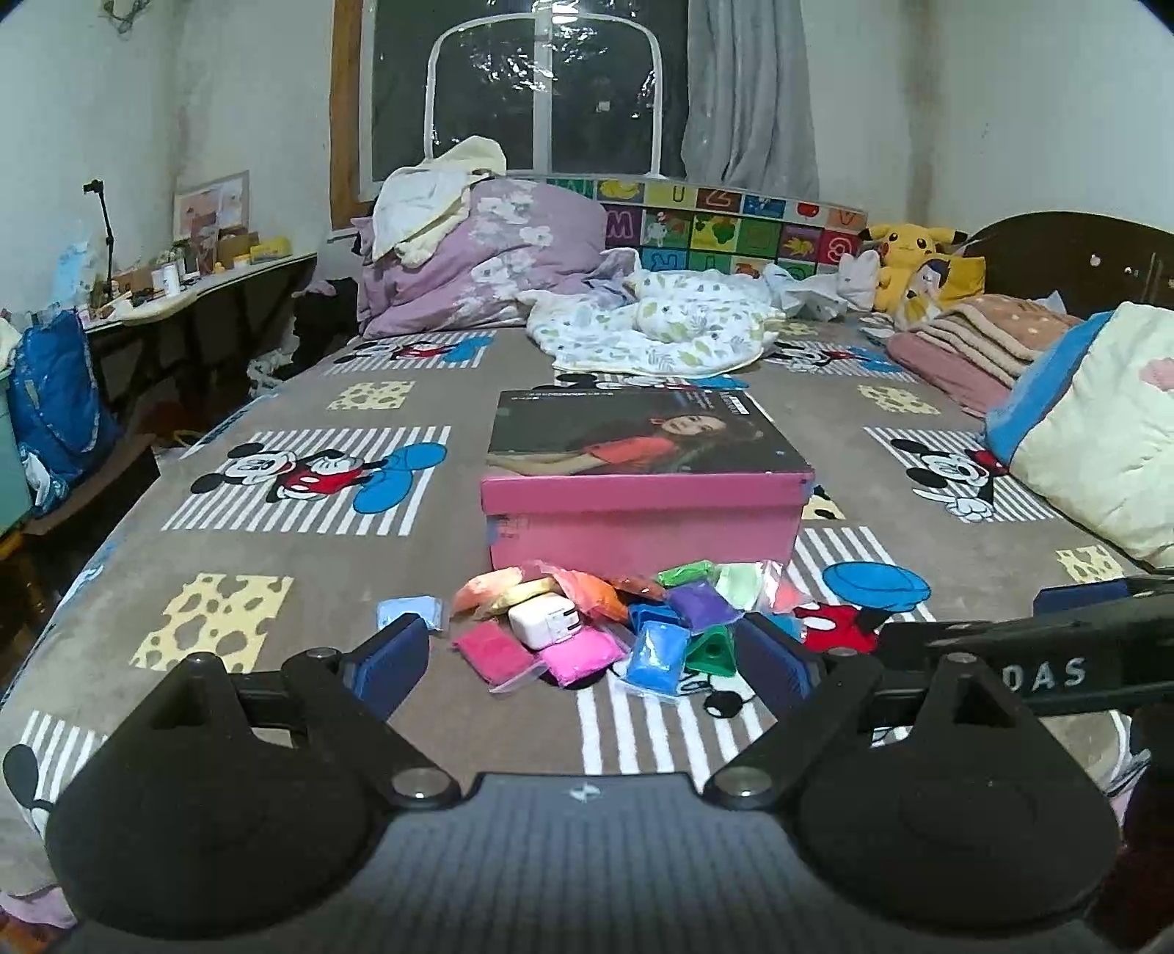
Query: Estimate the true distance between the closed pink box at (646, 518) and the item at (547, 621). (Unit: cm) Leave out the unit.
Result: 11.6
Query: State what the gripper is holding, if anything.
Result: Nothing
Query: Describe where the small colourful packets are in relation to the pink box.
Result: The small colourful packets are on the bed, in front of the pink box.
Query: Give me the width of the item at (547, 621), please. (Unit: cm) Leave out the unit.
Result: 5.0
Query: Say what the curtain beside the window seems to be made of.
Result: Fabric
